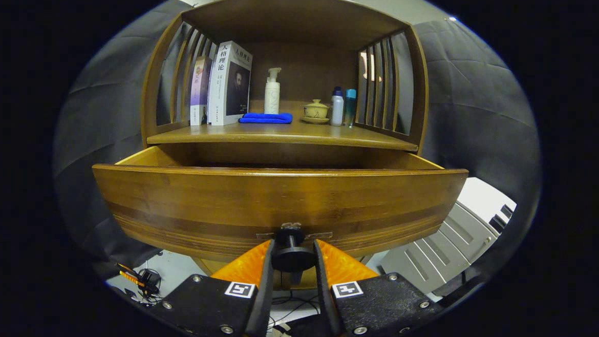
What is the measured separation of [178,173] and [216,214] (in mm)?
57

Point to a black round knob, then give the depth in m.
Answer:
(292, 253), 0.114 m

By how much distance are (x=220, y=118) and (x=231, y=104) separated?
0.07 m

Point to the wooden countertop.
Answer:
(289, 133)

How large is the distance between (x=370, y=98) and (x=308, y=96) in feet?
0.79

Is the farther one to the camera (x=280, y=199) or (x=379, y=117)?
(x=379, y=117)

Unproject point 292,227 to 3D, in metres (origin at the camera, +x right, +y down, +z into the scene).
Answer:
(-0.007, 0.063, 0.150)

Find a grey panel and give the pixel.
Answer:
[437, 252]

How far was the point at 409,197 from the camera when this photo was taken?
160 mm

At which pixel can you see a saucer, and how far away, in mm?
[315, 121], 519 mm

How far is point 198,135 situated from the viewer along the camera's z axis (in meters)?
0.28

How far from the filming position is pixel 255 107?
598 mm

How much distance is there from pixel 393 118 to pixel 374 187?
333 millimetres

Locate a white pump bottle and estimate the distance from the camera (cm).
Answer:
(272, 93), 48.4 cm

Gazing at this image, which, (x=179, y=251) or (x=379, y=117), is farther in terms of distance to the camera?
(x=379, y=117)

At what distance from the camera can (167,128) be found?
31.7cm

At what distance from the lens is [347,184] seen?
141mm

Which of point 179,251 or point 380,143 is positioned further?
point 380,143

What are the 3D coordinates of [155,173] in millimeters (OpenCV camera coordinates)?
(-138, 5, 117)

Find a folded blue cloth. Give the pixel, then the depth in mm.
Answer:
[265, 118], 478 mm

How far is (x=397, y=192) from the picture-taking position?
6.06 inches

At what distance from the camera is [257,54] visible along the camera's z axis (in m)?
0.50

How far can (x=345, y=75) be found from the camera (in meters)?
0.57
